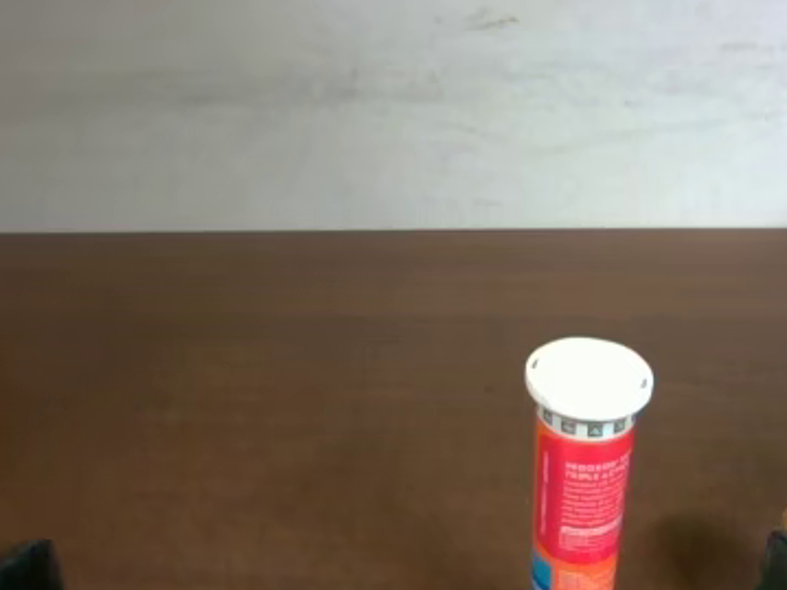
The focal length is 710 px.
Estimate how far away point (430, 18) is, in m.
0.548
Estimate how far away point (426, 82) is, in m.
0.572
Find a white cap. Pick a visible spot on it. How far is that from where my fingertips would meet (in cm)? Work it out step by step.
Where the fingertips would meet: pixel (410, 573), depth ≈ 9.5 cm
White cap: pixel (586, 376), depth ≈ 18.8 cm
Ahead = object depth - fingertip depth = 18.8 - 9.5 = 9.3 cm
Right of the fingertips ≈ 4.5 cm
Down from the fingertips ≈ -1.9 cm
Total distance = √(ahead² + right² + down²) = √(9.3² + 4.5² + (-1.9)²) = 10.5 cm
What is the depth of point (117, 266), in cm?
61.4
